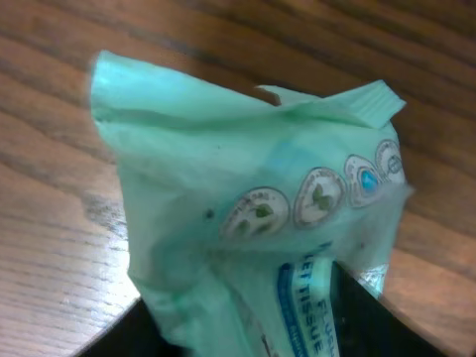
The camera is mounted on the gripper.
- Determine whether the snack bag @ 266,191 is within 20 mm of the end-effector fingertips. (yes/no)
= no
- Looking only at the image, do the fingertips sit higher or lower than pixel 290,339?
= higher
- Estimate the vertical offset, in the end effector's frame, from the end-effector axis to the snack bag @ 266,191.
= 30 mm up
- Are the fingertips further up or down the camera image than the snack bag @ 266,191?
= down
